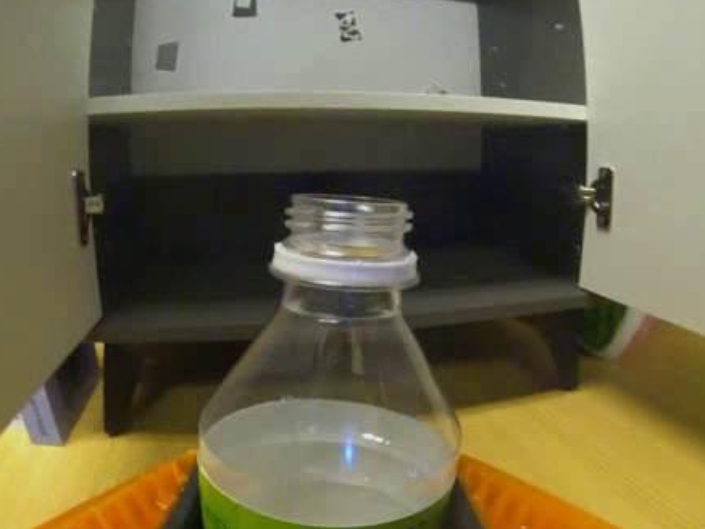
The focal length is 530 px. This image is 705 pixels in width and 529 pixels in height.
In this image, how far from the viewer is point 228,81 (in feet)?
1.986

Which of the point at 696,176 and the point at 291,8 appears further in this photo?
the point at 291,8

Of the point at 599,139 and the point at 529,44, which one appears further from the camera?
the point at 529,44

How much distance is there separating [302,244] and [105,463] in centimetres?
38.4

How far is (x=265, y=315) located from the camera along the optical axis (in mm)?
412

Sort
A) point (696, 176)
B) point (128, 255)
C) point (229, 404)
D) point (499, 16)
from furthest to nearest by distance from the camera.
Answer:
point (499, 16), point (128, 255), point (696, 176), point (229, 404)

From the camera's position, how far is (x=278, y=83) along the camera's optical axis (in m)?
0.621

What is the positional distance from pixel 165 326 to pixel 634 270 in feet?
1.287

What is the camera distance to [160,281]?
490 millimetres

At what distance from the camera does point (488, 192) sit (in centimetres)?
66.2

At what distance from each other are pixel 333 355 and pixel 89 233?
0.310 metres

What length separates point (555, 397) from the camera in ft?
1.601

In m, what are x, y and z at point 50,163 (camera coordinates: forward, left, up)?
(0.276, 0.188, 0.069)

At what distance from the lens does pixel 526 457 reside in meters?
0.394

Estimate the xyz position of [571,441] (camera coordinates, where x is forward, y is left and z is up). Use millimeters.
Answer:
(410, -198, -182)

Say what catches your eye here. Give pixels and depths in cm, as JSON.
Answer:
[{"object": "cabinet shelves", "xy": [334, 108], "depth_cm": 37.6}, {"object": "small box", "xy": [52, 402], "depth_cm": 38.9}]

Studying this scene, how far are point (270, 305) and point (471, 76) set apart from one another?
479 mm

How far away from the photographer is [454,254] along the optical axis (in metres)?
0.606
